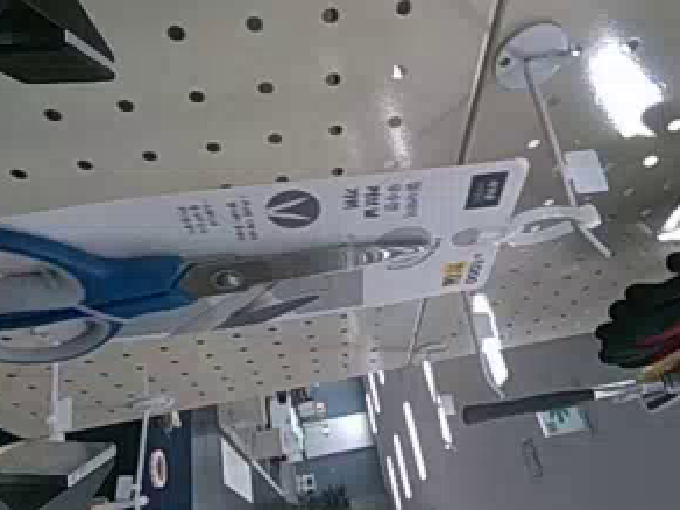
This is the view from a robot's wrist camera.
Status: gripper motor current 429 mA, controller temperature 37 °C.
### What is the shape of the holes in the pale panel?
The holes are round.

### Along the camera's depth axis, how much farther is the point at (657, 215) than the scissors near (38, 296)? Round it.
20 cm

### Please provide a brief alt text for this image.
Packaged blue-handled scissors on a pegboard display

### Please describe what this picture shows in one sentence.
The picture, which appears turned on its side, shows a pair of blue-handled scissors in packaging hanging from a hook on a perforated display panel in what appears to be a store.

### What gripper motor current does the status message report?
429 mA

